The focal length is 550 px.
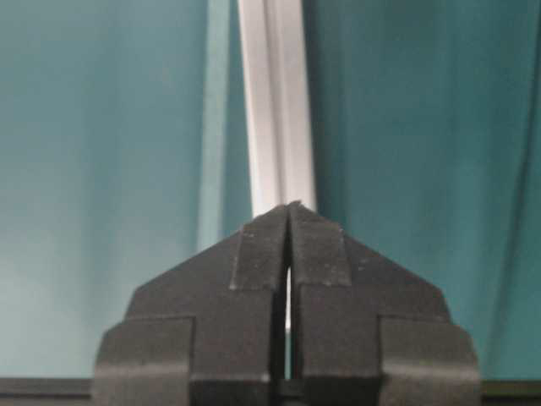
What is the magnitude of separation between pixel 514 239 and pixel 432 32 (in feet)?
0.45

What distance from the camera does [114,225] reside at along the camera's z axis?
33.4cm

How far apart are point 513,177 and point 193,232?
199 millimetres

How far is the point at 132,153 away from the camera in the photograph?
0.33 m

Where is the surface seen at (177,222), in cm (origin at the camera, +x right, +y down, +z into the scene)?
(-5.4, 0.7, 33.5)

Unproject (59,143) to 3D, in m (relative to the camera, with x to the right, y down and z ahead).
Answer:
(-0.122, -0.040, 0.323)

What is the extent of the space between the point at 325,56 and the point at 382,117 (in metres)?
0.05

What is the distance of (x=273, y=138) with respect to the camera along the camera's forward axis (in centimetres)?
30.4

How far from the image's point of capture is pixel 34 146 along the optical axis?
323 mm

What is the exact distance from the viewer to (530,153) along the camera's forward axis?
332mm

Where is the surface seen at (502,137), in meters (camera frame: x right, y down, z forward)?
(0.142, -0.044, 0.330)

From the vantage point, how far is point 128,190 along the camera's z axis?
1.083 feet

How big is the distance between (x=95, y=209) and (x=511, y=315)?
0.890 feet

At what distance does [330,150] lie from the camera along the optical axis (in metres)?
0.33

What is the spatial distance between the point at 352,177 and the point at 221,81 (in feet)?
0.31

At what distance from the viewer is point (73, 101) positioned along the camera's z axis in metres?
0.32

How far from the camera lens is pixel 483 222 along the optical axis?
0.34 meters

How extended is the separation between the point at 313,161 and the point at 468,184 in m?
0.10
